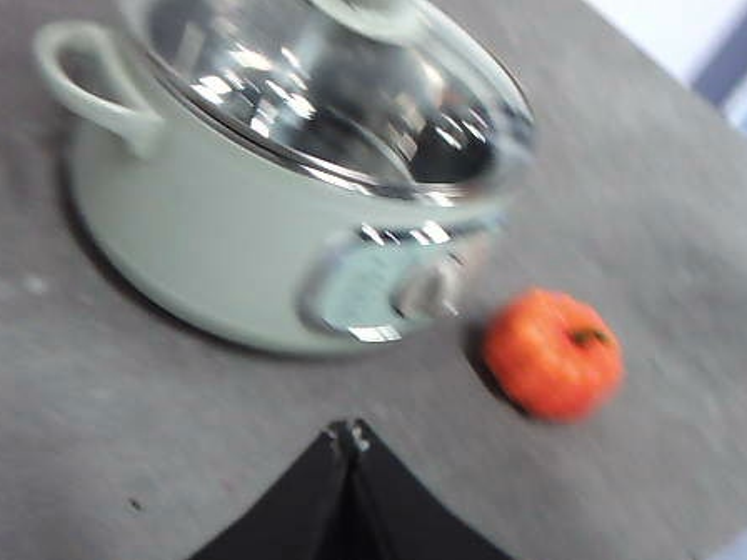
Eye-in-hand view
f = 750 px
how wide would u say the orange pumpkin is ~0.076 m
Compare the depth of the orange pumpkin and the pot. Which is farther? the orange pumpkin
